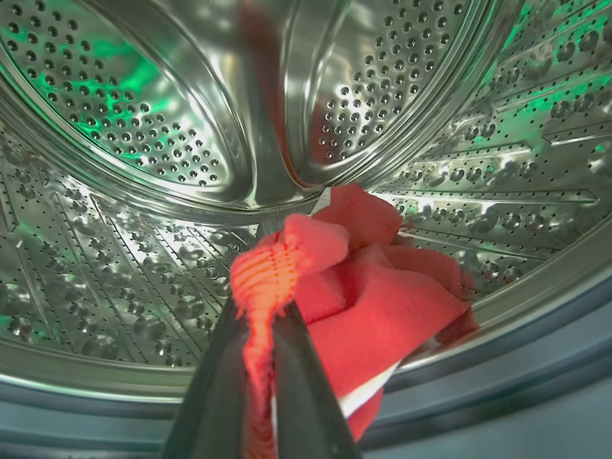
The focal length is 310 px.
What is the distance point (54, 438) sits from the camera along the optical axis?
0.133 meters

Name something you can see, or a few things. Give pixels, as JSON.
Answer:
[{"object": "red clothes", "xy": [371, 299]}, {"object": "steel drum", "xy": [118, 127]}]

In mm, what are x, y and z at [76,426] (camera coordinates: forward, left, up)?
(142, 115, -100)

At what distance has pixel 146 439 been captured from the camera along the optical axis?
0.494 ft

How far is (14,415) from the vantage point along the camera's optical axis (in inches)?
5.11

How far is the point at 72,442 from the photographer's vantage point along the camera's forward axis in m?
0.137

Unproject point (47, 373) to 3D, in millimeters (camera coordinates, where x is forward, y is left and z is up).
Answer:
(149, 139, -78)

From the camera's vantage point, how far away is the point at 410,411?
0.418 ft

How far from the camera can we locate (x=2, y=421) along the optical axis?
0.412 ft

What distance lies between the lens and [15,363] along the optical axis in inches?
5.65

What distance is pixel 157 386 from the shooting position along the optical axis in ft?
0.550
